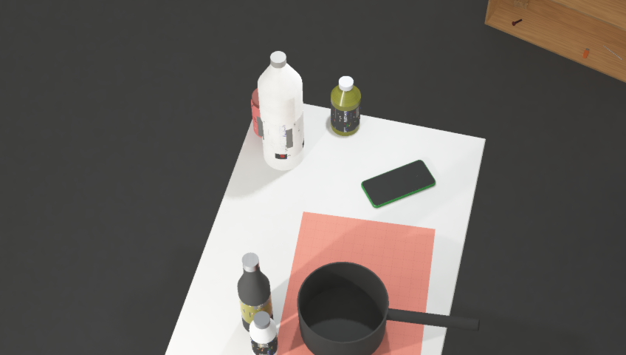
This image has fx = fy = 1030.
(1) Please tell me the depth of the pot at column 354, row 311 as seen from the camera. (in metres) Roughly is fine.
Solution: 2.0
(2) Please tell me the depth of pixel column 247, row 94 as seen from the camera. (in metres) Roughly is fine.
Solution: 3.4
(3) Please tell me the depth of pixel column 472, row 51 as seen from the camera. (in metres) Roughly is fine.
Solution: 3.5
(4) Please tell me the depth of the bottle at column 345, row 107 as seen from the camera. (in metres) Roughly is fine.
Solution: 2.2
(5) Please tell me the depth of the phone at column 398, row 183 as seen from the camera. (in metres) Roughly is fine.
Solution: 2.2
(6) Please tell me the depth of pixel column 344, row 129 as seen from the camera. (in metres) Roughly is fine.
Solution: 2.2
